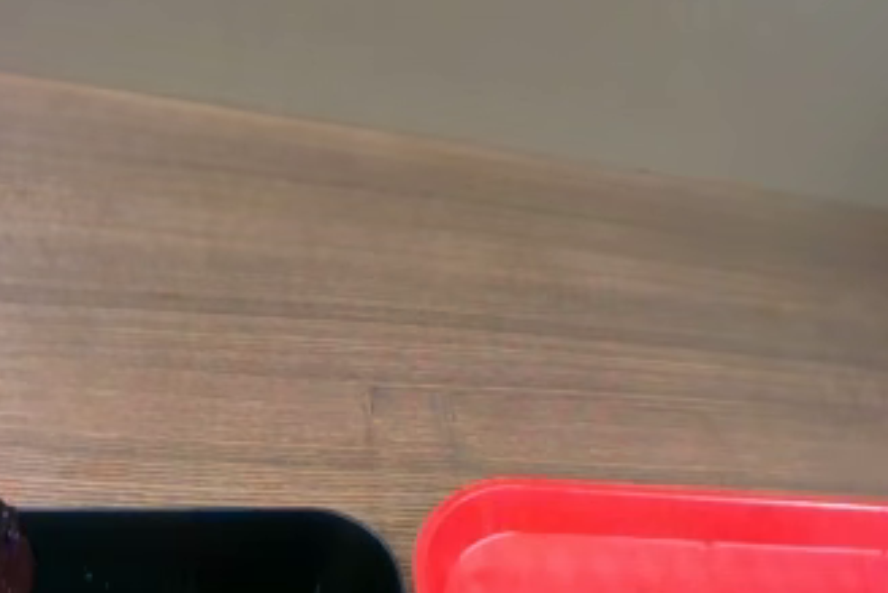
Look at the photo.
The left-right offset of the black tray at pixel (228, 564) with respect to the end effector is 6.9cm to the left.
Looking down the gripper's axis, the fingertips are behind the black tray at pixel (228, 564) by 12.1cm.
